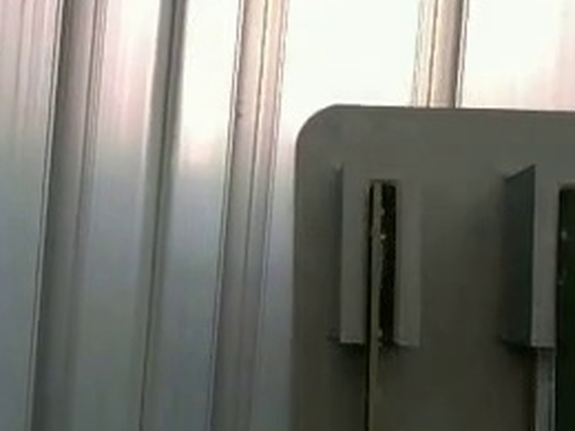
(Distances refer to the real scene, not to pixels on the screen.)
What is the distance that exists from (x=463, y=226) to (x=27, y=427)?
0.340 feet

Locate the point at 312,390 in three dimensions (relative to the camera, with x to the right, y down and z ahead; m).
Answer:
(0.005, 0.037, 0.182)

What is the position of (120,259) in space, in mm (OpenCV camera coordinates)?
(-36, 10, 192)

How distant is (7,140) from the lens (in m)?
0.195

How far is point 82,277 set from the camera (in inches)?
7.57

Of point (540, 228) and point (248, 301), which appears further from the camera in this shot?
point (248, 301)

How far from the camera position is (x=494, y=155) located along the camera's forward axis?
18.5 centimetres

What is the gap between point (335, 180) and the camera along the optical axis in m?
0.186

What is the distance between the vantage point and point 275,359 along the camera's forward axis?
18.8 cm

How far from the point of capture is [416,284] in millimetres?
165

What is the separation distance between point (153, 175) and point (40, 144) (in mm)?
25

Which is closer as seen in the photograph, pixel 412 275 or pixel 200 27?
pixel 412 275

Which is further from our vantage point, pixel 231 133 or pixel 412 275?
pixel 231 133

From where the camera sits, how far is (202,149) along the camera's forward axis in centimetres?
19.4

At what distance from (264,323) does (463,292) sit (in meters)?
0.043

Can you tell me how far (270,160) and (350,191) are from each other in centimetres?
3.2

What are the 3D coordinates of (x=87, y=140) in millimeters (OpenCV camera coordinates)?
(-44, -16, 195)

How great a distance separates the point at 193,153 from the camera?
0.194 meters

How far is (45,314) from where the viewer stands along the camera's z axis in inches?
7.57

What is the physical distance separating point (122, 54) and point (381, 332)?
84 millimetres
